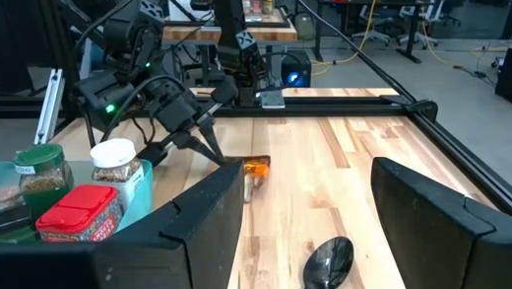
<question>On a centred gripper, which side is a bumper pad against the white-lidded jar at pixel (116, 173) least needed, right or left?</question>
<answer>right</answer>
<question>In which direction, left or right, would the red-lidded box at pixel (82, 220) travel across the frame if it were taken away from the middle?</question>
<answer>left</answer>
